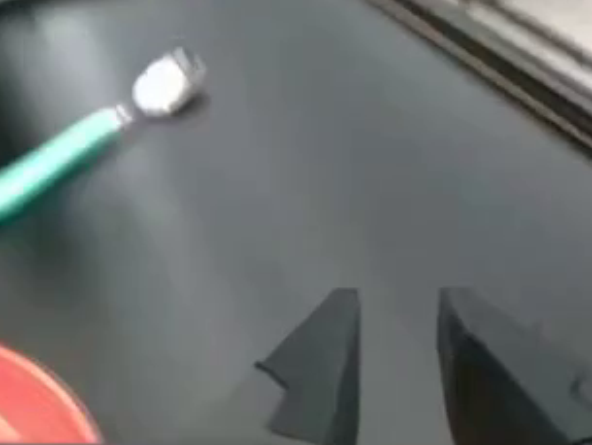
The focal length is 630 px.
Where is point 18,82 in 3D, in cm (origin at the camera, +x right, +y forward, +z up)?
(-22.0, 51.1, 11.2)

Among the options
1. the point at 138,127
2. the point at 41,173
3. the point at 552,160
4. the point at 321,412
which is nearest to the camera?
the point at 321,412

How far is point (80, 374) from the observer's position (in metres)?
0.31

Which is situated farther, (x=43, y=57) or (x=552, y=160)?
(x=43, y=57)

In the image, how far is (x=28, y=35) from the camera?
0.57 m

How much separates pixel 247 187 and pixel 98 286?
0.341ft

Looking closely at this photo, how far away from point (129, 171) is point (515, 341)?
0.36 m

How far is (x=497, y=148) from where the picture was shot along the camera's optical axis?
38.5 cm

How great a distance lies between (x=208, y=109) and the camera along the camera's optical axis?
45.3 centimetres

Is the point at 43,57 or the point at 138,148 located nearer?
the point at 138,148

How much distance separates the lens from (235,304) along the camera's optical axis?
1.071ft

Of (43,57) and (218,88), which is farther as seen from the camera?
(43,57)

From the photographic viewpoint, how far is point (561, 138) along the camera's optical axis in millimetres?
384

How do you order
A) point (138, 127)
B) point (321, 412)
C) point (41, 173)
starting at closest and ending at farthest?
point (321, 412) → point (41, 173) → point (138, 127)

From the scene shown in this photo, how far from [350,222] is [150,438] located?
15.3 centimetres

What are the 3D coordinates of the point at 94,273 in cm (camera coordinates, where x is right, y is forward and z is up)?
(-11.0, 35.4, -2.7)

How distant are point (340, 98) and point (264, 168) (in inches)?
3.40

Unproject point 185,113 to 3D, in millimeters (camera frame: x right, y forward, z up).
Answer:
(-78, 453, 78)

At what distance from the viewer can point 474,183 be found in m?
0.37

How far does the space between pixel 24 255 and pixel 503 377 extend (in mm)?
348

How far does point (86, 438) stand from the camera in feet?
0.84

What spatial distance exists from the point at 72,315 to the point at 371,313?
155 millimetres

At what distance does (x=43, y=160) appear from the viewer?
411mm
